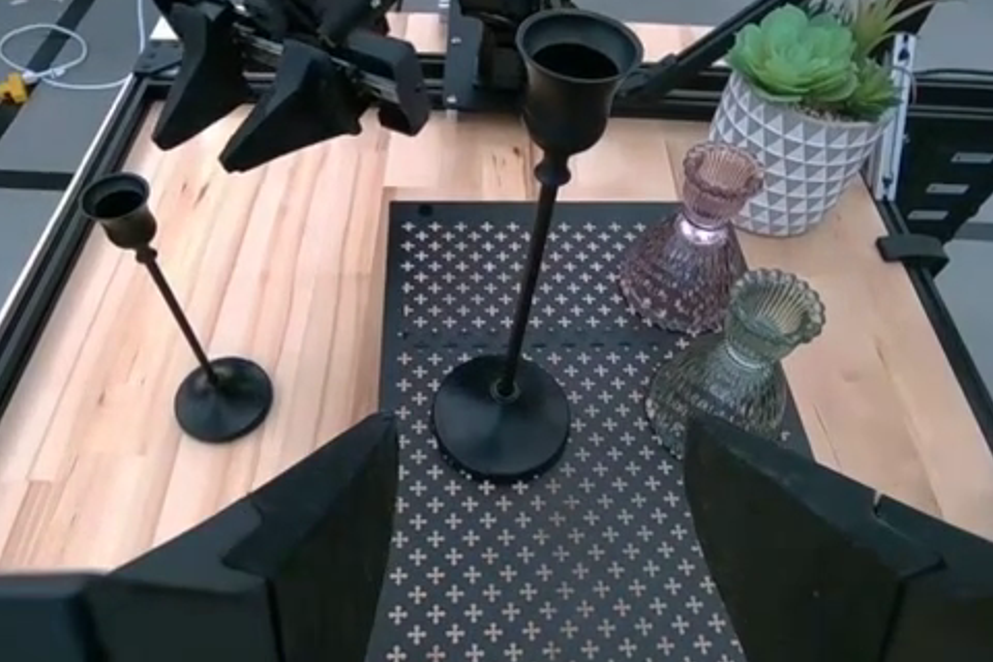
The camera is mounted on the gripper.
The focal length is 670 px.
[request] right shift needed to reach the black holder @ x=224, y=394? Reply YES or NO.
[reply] NO
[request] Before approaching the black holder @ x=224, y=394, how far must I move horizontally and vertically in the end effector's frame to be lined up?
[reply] 19.9 cm to the left / 15.1 cm down
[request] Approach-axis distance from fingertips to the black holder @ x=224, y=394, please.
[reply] 33.9 cm
